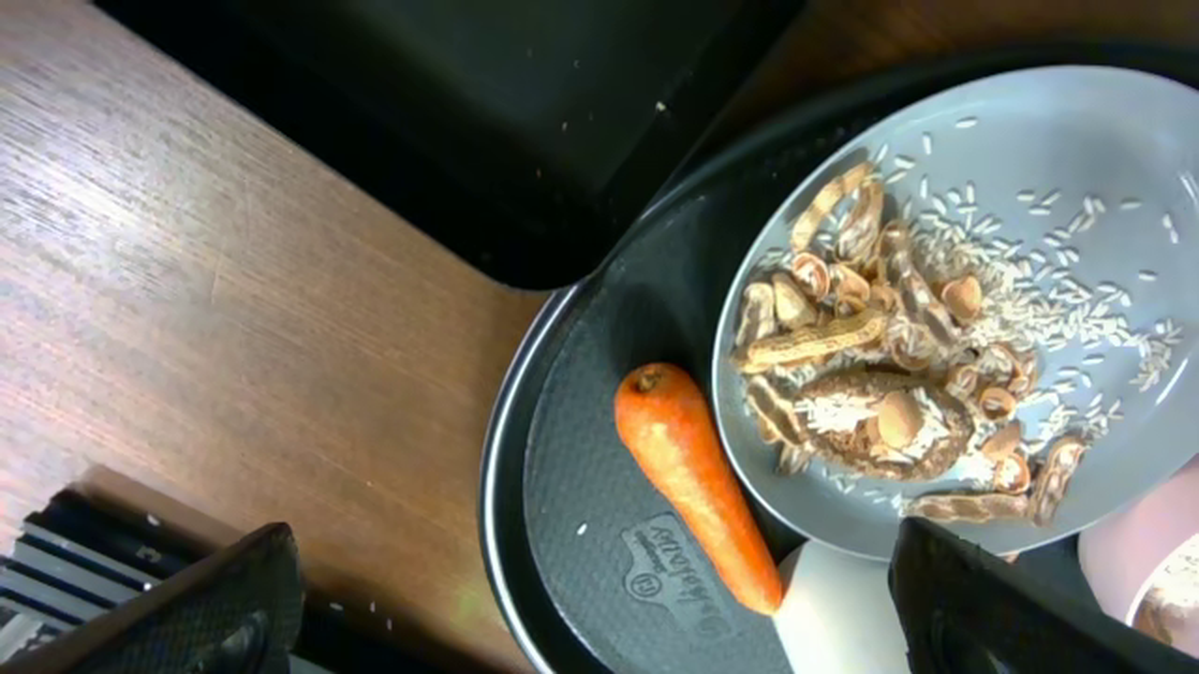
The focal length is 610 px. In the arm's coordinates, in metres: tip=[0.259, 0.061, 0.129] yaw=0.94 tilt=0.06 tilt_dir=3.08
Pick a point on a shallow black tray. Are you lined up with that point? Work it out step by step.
Shallow black tray: pixel (630, 319)
Spot straight below the gripper: (613, 293)
Offset right in the image ≈ 0.006 m
Offset up in the image ≈ -0.010 m
Image right, in the arm's axes = (cos(yaw), sin(yaw)) = (cos(0.94), sin(0.94)) = (0.590, 0.808)
Image up, in the arm's axes = (-sin(yaw), cos(yaw)) = (-0.808, 0.590)
Move = offset right × image right + offset up × image up = 0.006 × (0.590, 0.808) + (-0.010) × (-0.808, 0.590) = (0.012, -0.001) m
New position = tip + move = (0.259, 0.061) + (0.012, -0.001) = (0.271, 0.060) m
Length of the move = √(0.012² + (-0.001)²) = 0.012 m
Lined up (within 0.02 m)? 0.012 < 0.02, so yes
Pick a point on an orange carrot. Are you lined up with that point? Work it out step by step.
Orange carrot: pixel (664, 420)
Spot straight below the gripper: (613, 293)
Offset right in the image ≈ 0.019 m
Offset up in the image ≈ -0.037 m
Image right, in the arm's axes = (cos(yaw), sin(yaw)) = (cos(0.94), sin(0.94)) = (0.590, 0.808)
Image up, in the arm's axes = (-sin(yaw), cos(yaw)) = (-0.808, 0.590)
Move = offset right × image right + offset up × image up = 0.019 × (0.590, 0.808) + (-0.037) × (-0.808, 0.590) = (0.041, -0.006) m
New position = tip + move = (0.259, 0.061) + (0.041, -0.006) = (0.300, 0.055) m
Length of the move = √(0.041² + (-0.006)²) = 0.041 m
Lined up (within 0.02 m)? 0.041 ≥ 0.02, so no
